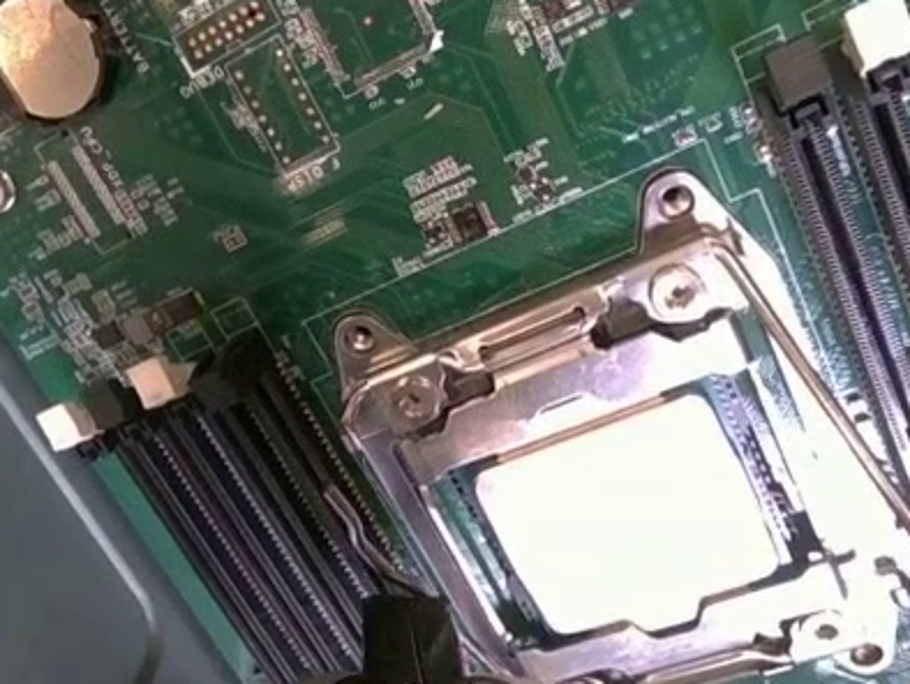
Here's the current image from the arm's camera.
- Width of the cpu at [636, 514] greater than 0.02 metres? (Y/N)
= Y.
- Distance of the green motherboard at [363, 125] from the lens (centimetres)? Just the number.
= 14.6
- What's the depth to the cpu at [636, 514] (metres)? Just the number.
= 0.156
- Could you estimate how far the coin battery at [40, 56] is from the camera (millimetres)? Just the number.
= 146
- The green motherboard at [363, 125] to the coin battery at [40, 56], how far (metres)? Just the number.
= 0.053
